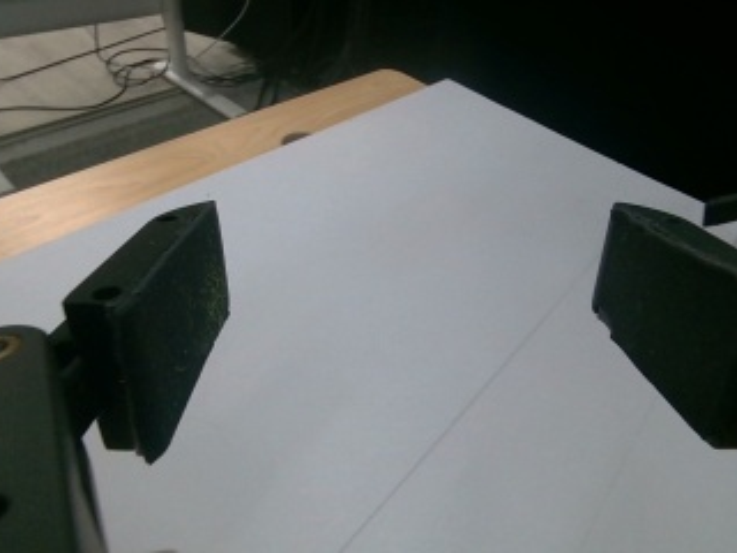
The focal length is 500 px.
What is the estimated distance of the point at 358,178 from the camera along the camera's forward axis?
0.48 metres

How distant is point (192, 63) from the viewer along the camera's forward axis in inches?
83.76

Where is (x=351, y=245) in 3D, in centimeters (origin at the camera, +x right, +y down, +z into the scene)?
(-1.4, -2.5, 40.7)

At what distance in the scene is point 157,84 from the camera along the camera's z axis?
197.1 cm

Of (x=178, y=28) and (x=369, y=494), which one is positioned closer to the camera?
(x=369, y=494)

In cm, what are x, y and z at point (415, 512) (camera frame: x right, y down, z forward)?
(2.5, 12.4, 26.2)

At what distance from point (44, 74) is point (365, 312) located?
2135 mm

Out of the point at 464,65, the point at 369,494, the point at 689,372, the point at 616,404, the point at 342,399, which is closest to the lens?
the point at 689,372

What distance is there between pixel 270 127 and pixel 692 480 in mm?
505

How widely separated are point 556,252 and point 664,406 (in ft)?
0.52

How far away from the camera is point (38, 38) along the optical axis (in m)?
2.12

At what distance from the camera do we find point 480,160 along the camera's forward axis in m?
0.54

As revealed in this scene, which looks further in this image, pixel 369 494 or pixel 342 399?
pixel 342 399

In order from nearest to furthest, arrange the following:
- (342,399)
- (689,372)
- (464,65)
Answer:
(689,372)
(342,399)
(464,65)

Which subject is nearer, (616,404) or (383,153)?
(616,404)

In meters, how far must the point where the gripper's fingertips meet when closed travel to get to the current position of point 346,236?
0.31

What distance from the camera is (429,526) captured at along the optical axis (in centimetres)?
25.8

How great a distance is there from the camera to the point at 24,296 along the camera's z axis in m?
0.33

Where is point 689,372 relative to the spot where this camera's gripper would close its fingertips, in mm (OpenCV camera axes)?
(46, 20, -26)

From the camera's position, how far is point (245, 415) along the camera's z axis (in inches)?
11.34

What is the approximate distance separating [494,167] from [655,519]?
14.27 inches

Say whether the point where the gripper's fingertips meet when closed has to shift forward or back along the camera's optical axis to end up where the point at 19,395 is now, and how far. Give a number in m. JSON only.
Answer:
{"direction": "back", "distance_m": 0.049}

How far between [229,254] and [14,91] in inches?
76.56

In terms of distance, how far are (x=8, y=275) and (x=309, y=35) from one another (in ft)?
5.58

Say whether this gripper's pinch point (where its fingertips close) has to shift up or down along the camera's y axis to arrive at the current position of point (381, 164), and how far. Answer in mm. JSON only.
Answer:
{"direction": "up", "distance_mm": 107}

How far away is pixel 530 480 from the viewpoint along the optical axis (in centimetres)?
28.5

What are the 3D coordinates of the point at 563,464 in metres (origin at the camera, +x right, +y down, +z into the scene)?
(0.117, 0.112, 0.295)
